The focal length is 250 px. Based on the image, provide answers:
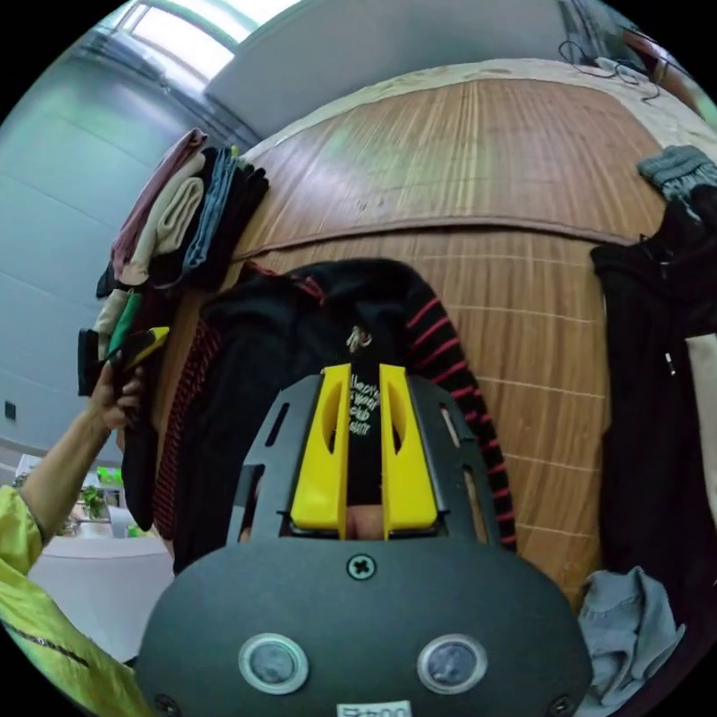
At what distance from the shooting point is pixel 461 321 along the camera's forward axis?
0.189 metres

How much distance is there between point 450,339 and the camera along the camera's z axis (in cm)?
17.7

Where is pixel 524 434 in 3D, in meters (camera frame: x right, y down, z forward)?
(0.115, 0.051, 0.143)

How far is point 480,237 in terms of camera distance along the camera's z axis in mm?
199

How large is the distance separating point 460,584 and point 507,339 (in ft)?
0.565

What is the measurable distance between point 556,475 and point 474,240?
20.6 centimetres

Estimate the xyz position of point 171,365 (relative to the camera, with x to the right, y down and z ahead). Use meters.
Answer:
(-0.437, 0.008, 0.489)

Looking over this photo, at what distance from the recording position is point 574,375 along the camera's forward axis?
0.136m

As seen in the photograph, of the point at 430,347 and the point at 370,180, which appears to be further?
the point at 370,180

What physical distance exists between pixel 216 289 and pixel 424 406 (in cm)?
49.3

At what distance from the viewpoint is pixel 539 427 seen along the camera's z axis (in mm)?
139

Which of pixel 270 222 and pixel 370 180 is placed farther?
pixel 270 222

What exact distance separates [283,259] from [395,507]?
35.6 cm

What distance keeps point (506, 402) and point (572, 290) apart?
0.109m

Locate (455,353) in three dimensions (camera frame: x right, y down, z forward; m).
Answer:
(0.071, -0.005, 0.172)

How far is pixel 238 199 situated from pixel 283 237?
185 millimetres

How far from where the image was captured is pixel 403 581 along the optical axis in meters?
0.038

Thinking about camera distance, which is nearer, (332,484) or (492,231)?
(332,484)

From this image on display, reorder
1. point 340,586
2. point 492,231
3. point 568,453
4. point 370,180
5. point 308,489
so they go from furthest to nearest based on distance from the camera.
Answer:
point 370,180
point 492,231
point 568,453
point 308,489
point 340,586

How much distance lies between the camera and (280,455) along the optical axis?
0.073 m

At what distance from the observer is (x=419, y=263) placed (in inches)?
8.78

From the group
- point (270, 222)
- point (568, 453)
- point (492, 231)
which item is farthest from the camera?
point (270, 222)

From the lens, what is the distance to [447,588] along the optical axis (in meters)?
0.035
